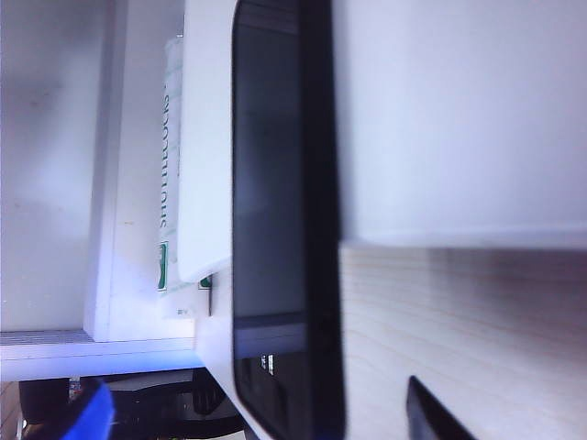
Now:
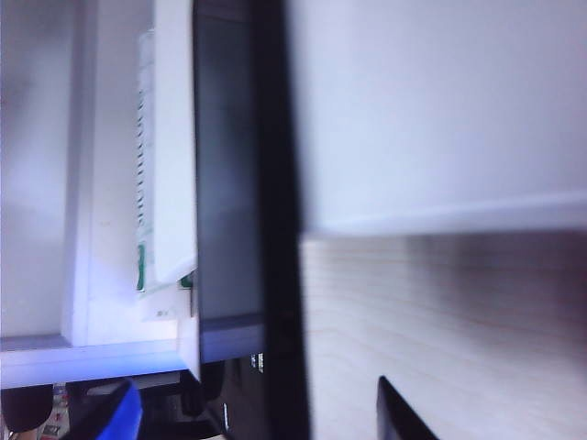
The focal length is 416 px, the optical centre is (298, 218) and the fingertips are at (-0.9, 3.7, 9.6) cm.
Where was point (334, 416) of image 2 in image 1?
[355, 415]
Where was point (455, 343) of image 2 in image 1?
[477, 348]
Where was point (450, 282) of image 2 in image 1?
[473, 290]
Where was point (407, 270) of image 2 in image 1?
[430, 278]
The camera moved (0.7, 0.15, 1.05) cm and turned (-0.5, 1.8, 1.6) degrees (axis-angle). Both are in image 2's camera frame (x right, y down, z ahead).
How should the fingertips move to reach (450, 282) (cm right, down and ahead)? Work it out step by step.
In image 1: (473, 290)
Lens distortion: small
Corrected for the turn = (473, 290) rotated by (0.5, -1.8, -1.6) degrees = (459, 281)
Parallax in x = 459 - 450 = 9 px, too small to triangulate
Estimated depth ~ 13.2 cm
Right of the camera = (x - centre x) * depth / focal length = (450 - 298) * 13.2 / 416 = 4.8 cm
Down from the camera = (y - centre y) * depth / focal length = (282 - 218) * 13.2 / 416 = 2.0 cm
From the fingertips = (right, down, depth) - fingertips = (4.8, 2.0, 13.2) - (-0.9, 3.7, 9.6) = (5.7, -1.7, 3.6) cm
Between the fingers? no
